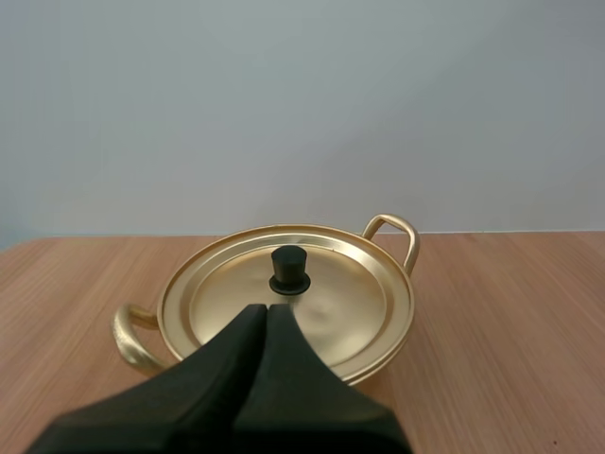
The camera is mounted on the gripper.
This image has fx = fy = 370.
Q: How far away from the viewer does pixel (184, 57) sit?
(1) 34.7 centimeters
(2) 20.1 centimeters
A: 1
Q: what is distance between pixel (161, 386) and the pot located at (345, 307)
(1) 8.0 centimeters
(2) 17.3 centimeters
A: 2
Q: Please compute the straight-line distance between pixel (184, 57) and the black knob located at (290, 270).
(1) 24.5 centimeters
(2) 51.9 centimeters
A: 1
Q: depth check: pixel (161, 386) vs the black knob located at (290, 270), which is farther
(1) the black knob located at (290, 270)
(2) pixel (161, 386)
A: 1
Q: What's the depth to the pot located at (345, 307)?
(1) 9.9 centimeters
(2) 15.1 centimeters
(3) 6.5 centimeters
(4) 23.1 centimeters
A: 4
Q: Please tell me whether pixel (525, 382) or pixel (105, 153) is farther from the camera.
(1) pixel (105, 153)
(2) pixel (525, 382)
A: 1
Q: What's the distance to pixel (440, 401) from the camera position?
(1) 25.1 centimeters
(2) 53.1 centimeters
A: 1
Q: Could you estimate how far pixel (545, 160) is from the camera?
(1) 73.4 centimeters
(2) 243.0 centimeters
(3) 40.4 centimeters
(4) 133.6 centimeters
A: 3
